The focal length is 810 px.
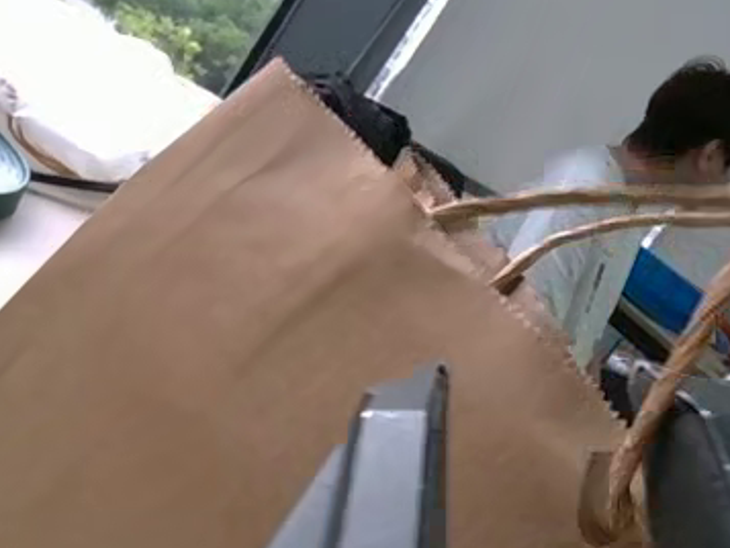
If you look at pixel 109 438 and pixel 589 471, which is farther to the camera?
pixel 109 438

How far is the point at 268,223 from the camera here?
0.166 metres

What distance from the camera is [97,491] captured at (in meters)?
0.160

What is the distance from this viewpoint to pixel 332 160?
0.545 ft

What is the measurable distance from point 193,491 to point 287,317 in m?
0.036

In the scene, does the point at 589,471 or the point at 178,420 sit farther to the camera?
the point at 178,420

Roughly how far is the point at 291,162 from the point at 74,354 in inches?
2.42

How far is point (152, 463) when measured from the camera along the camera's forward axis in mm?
155

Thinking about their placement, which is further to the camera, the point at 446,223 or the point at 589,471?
the point at 446,223

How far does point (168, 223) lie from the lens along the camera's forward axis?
18.0cm

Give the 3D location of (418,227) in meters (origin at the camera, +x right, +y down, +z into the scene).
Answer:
(0.010, -0.008, 0.149)

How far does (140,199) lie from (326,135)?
0.047 m

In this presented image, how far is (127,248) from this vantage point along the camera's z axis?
0.183 m

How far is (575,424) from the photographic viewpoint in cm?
11.5

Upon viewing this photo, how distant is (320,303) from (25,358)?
0.250 ft

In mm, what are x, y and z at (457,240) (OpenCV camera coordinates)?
(17, -6, 146)

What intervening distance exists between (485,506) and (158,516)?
2.70 inches

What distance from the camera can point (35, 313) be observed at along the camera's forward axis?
19.0 centimetres

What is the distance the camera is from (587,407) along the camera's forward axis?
117 millimetres

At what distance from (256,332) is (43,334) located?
0.059 m

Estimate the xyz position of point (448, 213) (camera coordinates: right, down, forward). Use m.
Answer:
(0.015, -0.011, 0.148)
